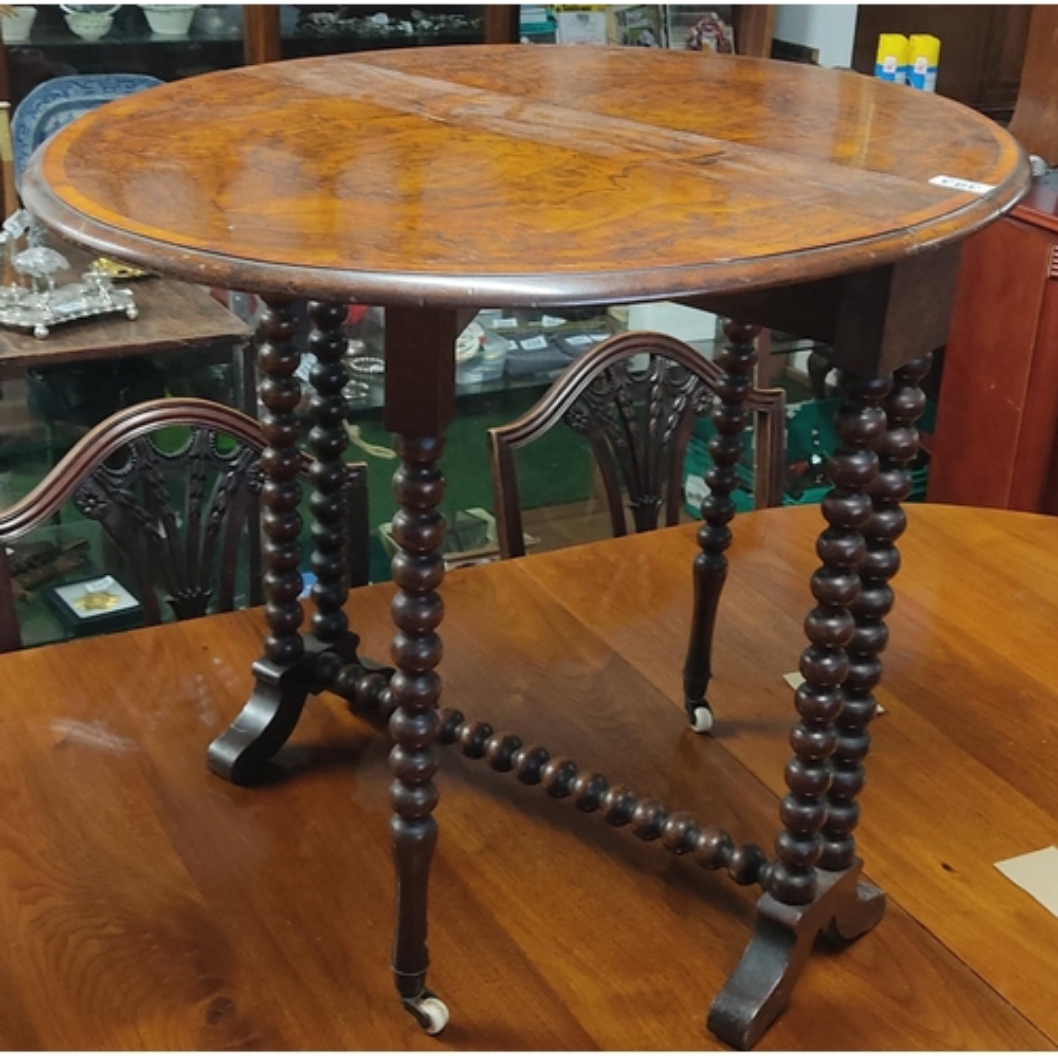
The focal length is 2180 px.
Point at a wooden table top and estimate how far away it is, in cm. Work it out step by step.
Location: (523, 172)
Edges: (24, 180), (1023, 172)
Apparent span = √((1023 - 24)² + (180 - 172)²) = 999 px
Actual span ≈ 77.6 cm
Distance from the camera = focal length · actual span / apparent span = 2180 · 77.6 / 999 = 169.3 cm
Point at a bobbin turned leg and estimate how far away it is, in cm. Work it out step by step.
Location: (417, 621)
Edges: (424, 309), (424, 1027)
Apparent span = 1027 - 309 = 718 px
Actual span ≈ 54.5 cm
Distance from the camera = focal length · actual span / apparent span = 2180 · 54.5 / 718 = 165.5 cm
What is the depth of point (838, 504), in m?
1.688
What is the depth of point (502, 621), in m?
2.357
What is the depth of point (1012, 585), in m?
2.477
